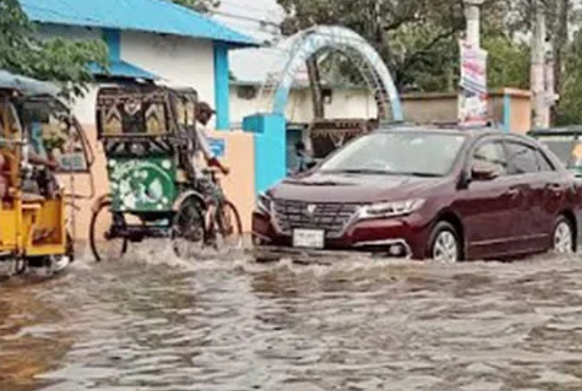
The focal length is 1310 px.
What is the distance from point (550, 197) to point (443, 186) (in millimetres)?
2458

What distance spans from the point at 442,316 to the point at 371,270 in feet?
8.51

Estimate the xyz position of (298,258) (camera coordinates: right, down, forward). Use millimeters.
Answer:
(76, 591, 12334)

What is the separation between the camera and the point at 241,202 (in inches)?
918

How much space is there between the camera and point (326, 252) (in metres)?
12.1

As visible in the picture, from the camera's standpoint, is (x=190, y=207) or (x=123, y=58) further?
(x=123, y=58)

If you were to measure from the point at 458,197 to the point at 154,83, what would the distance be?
383 cm

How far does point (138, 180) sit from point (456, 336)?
661 cm

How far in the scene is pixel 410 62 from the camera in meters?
36.4

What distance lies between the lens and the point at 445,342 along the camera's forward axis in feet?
26.4

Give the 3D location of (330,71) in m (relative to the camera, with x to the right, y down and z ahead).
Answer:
(1.25, -3.88, 41.19)

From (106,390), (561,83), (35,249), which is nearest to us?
(106,390)

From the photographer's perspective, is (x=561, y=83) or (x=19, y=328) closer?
(x=19, y=328)

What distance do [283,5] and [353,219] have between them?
22714 millimetres

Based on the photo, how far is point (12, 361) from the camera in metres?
7.62

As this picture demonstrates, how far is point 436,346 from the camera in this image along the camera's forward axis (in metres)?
7.87

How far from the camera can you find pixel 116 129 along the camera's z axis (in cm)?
1425

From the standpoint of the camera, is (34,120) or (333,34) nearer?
(34,120)

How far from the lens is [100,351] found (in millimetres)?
7980

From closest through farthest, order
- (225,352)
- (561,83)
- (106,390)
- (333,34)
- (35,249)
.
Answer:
(106,390) → (225,352) → (35,249) → (333,34) → (561,83)

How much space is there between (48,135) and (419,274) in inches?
188

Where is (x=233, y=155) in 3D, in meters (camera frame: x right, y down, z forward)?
(-1.00, -0.70, 23.13)

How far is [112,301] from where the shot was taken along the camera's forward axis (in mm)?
10577
